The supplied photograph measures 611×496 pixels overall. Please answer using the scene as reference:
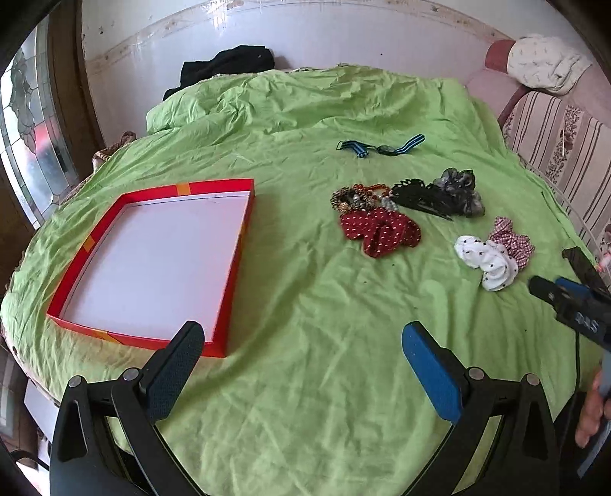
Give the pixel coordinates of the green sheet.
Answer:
(306, 305)

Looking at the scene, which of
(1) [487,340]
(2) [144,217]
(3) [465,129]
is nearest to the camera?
(1) [487,340]

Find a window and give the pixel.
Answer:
(31, 153)

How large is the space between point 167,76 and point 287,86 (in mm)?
666

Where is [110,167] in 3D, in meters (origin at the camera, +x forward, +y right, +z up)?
(0.482, -0.572, 0.259)

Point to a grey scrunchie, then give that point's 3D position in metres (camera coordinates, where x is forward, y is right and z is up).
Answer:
(460,189), at (0.294, 0.243, 0.101)

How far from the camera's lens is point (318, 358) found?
7.05 inches

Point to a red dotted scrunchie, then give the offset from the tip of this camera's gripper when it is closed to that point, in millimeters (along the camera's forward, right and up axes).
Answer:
(382,231), offset (129, 91, 62)

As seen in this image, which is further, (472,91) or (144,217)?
(472,91)

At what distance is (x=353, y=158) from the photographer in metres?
0.441

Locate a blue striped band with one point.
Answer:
[382,147]

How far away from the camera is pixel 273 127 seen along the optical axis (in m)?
0.558

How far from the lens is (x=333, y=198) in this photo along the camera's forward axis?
0.312 m

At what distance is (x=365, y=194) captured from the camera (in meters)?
0.323

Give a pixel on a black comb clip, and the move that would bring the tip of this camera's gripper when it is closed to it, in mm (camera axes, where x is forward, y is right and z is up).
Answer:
(416, 195), offset (193, 174, 127)

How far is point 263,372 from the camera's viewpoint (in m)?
0.171

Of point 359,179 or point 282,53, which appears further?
point 282,53

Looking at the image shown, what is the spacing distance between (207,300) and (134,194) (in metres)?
0.293

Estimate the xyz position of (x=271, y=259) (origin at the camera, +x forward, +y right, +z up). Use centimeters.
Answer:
(26.2, -3.6, -0.5)

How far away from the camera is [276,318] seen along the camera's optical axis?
0.680 ft

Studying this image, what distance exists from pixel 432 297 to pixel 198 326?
0.721 feet

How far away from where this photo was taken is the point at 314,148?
0.480 m

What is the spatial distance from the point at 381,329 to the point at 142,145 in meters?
0.748
